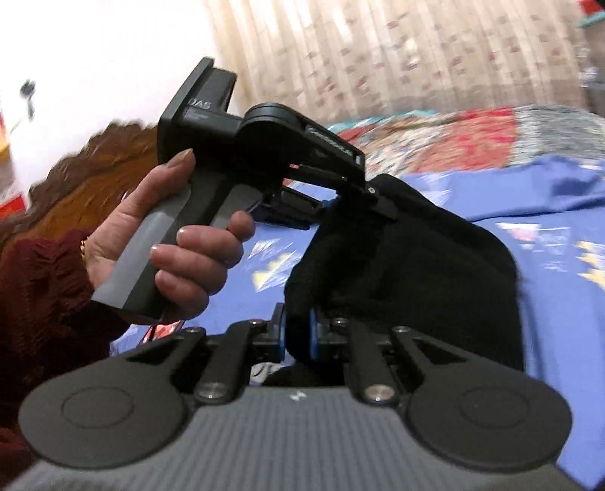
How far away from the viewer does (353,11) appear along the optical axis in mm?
1088

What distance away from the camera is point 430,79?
111.3 centimetres

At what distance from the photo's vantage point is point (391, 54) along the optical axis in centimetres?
112.7

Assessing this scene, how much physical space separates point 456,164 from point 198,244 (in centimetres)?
64.0

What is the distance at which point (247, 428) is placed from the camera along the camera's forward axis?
0.045 metres

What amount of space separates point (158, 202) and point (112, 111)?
4.420ft

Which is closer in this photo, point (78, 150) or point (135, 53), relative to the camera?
point (78, 150)

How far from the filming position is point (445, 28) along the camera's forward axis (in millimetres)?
919

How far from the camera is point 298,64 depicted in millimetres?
1420

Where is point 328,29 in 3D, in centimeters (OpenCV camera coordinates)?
(18.5, -117.0, 121.3)

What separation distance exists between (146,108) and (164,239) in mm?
1452

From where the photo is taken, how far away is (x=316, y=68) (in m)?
1.378

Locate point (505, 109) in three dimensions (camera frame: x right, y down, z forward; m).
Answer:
(0.761, -0.480, 0.718)

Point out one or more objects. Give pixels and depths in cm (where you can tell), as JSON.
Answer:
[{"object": "carved wooden headboard", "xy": [94, 177], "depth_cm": 94.2}, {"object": "curtain", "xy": [397, 52], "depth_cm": 110.9}, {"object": "black pants", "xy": [416, 272]}]

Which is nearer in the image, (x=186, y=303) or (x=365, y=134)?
(x=186, y=303)

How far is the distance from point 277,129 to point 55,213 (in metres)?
1.097

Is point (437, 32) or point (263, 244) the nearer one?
point (263, 244)

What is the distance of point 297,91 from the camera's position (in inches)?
59.42
